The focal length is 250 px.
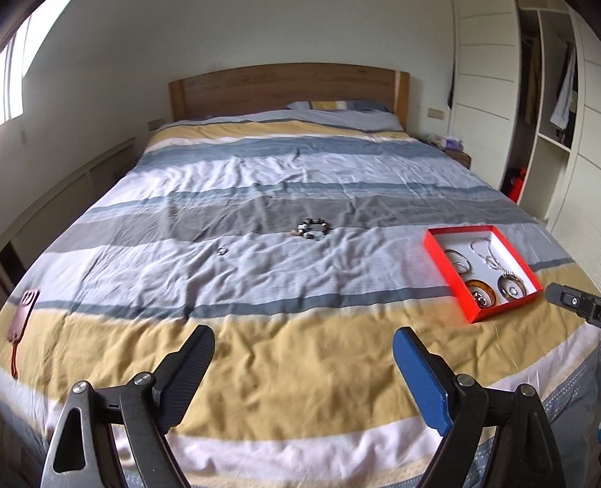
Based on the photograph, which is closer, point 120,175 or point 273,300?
point 273,300

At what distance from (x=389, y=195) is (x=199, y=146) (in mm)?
1024

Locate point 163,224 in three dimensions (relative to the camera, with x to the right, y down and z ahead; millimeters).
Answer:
(-331, -51, 531)

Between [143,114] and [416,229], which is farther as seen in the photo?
[143,114]

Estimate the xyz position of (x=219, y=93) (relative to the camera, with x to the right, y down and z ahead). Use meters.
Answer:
(-0.604, -1.141, 1.529)

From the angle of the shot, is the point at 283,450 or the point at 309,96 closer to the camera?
the point at 283,450

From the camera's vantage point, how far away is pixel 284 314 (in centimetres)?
33.4

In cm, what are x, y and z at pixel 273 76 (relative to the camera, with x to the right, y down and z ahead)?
(-19.9, -123.4, 150.2)

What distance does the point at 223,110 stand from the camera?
160.2cm

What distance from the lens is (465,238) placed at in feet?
1.52

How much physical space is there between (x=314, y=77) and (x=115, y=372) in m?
1.94

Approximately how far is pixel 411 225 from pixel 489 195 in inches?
19.32

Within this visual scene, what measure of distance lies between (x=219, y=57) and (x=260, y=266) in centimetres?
183.4

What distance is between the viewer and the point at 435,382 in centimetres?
6.5

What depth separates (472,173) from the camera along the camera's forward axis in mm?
874

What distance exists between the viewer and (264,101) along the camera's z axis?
159.8 centimetres

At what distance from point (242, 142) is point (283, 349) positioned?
3.767ft

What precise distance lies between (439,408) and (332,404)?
0.648 feet

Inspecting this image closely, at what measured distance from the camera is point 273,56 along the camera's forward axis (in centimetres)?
143.6

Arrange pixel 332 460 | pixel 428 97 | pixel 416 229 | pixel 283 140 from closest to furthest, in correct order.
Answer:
pixel 332 460 → pixel 416 229 → pixel 283 140 → pixel 428 97

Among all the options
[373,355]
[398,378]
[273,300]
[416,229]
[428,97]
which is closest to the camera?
[398,378]

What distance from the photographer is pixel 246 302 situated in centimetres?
35.2

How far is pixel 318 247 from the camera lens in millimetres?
455
